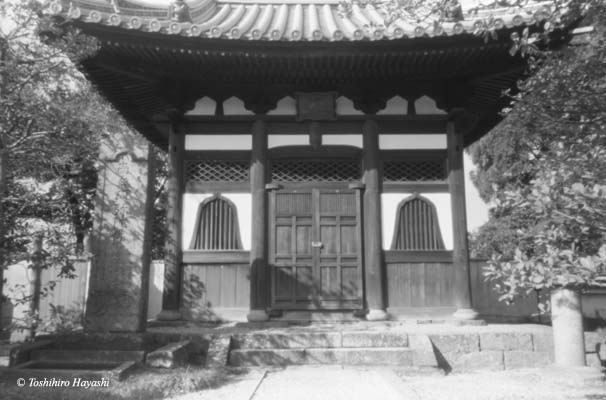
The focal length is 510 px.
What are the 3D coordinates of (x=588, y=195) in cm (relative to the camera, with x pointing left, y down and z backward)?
(-177, -3, -314)

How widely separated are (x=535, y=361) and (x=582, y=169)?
3.26 metres

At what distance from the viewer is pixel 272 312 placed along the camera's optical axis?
7340 mm

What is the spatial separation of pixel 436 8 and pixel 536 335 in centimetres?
425

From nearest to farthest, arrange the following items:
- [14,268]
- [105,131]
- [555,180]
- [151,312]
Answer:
[555,180]
[105,131]
[14,268]
[151,312]

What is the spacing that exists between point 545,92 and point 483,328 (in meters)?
3.13

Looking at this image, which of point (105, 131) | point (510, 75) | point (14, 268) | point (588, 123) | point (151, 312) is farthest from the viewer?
point (151, 312)

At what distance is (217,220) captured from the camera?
7.67 metres

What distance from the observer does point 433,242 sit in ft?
25.1

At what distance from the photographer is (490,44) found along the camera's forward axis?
6566 mm

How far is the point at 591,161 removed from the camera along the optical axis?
4.06 meters

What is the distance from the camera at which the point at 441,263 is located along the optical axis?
7562 mm

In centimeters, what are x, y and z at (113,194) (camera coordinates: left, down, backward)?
(229, -7, -611)

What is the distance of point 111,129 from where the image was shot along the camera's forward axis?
620 cm

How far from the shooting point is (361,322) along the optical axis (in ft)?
23.7

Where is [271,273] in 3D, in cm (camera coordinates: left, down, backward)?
(47, 109, -750)

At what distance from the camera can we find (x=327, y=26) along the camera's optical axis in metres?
8.36

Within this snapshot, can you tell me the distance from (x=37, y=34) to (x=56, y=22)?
132 cm

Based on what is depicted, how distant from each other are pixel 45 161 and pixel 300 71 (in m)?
3.61

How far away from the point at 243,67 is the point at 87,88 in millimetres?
2255

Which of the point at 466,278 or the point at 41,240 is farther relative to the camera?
the point at 466,278

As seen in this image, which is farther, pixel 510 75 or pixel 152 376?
pixel 510 75

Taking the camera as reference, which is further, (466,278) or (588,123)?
(466,278)
